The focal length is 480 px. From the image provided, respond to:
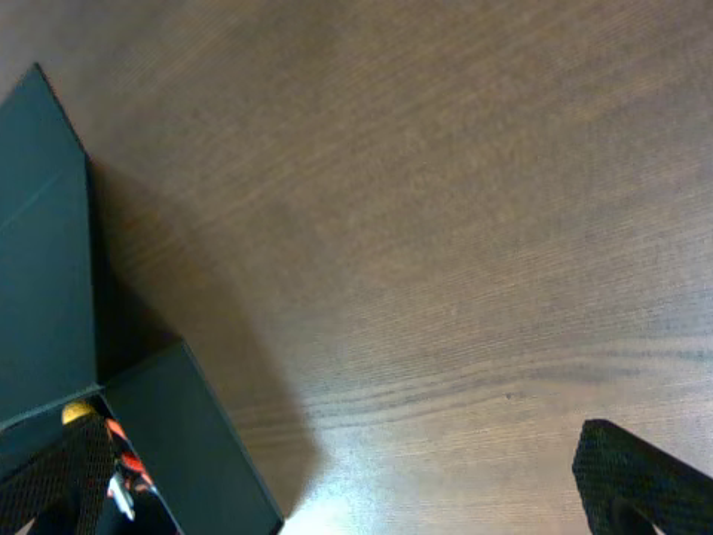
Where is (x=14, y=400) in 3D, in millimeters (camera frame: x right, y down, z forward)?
(-280, 109, 382)

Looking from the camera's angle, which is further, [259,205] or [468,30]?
[259,205]

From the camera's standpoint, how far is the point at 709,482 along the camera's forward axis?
0.227ft

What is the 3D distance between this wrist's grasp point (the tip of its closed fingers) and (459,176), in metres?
0.198

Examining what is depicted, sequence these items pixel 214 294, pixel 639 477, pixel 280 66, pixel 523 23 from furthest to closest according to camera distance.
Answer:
pixel 214 294 → pixel 280 66 → pixel 523 23 → pixel 639 477

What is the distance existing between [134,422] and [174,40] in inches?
10.28

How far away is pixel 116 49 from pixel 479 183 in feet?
0.880

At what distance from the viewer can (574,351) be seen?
26.8cm

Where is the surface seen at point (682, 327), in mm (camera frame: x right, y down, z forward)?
(163, 30, 244)

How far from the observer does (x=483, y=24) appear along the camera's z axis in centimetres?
23.8

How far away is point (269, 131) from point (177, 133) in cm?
7.6

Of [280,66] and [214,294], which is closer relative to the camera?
[280,66]

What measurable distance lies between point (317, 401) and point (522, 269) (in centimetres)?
17.8

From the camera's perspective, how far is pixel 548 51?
0.755ft

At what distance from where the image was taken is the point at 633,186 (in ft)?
0.766

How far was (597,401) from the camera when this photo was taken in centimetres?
27.2

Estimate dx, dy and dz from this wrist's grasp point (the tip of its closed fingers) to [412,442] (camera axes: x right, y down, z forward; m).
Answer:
(0.041, 0.085, 0.236)

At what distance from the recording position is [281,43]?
0.282 m

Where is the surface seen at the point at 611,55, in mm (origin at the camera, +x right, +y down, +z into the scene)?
(116, -97, 221)

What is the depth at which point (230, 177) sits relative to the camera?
0.325m

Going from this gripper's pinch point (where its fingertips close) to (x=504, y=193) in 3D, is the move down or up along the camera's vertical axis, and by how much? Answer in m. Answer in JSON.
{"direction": "up", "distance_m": 0.074}

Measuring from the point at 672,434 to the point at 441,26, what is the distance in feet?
0.813

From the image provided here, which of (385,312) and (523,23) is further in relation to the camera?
(385,312)

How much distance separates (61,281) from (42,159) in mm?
113

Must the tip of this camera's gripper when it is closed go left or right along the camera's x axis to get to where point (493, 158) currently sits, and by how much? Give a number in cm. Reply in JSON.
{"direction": "right", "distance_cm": 7.5}

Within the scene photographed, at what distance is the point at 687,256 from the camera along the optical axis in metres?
0.233

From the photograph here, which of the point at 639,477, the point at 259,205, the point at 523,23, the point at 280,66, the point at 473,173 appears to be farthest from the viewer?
the point at 259,205
